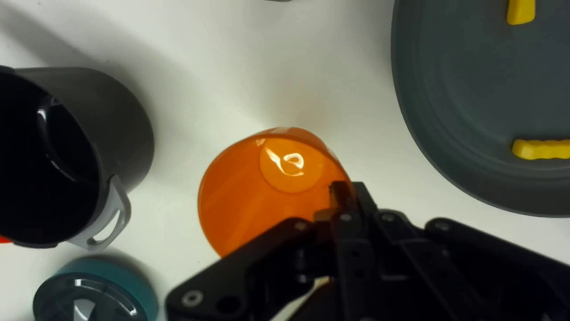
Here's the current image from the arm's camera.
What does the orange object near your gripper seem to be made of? It seems to be made of shiny plastic.
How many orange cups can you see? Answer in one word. One
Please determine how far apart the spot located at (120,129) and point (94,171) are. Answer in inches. 3
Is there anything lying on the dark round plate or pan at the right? Yes, there are yellow pieces lying on it.
